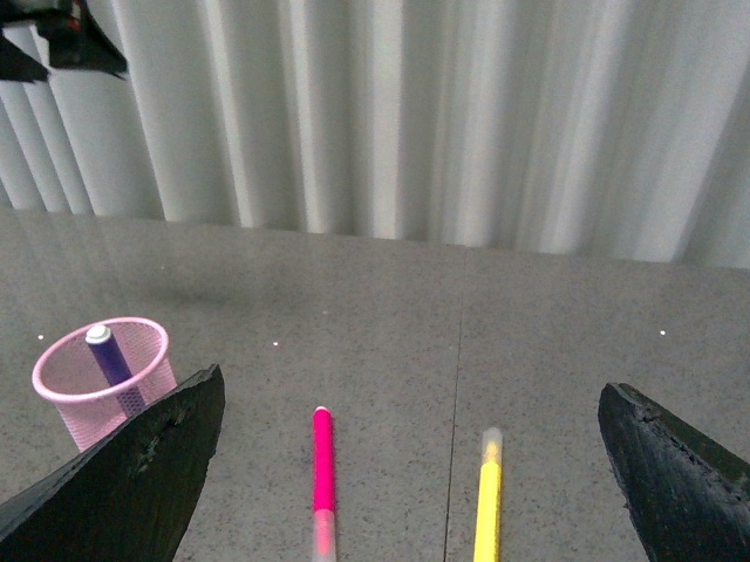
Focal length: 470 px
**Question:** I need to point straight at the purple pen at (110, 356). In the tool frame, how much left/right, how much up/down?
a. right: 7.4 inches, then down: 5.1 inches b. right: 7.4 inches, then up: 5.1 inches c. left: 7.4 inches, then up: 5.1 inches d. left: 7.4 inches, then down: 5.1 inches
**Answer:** d

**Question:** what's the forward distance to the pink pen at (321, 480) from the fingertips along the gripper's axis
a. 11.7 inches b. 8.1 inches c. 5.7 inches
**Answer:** c

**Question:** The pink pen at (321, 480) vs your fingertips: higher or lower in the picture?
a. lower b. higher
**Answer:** a

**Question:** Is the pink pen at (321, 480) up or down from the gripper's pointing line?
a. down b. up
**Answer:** a

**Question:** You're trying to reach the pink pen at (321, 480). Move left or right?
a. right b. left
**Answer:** b

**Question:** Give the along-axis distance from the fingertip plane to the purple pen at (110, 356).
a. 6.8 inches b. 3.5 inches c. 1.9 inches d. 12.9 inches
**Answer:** a

